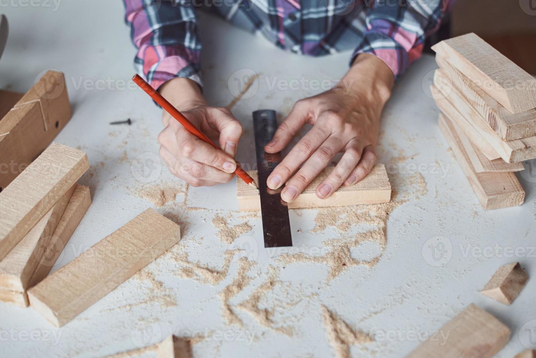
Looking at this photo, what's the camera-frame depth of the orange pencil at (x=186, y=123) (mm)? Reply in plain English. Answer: The depth of the orange pencil at (x=186, y=123) is 770 millimeters.
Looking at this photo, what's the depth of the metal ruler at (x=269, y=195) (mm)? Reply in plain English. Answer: The depth of the metal ruler at (x=269, y=195) is 788 millimeters.
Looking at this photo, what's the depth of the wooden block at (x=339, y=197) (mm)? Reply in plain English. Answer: The depth of the wooden block at (x=339, y=197) is 789 millimeters.
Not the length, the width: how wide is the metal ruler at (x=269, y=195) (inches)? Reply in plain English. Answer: The true width of the metal ruler at (x=269, y=195) is 1.0 inches.
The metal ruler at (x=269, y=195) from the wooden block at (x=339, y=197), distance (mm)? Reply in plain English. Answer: distance from the metal ruler at (x=269, y=195) to the wooden block at (x=339, y=197) is roughly 72 millimeters
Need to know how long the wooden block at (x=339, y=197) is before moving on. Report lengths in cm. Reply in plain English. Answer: The real-world length of the wooden block at (x=339, y=197) comes to approximately 15.6 centimeters.
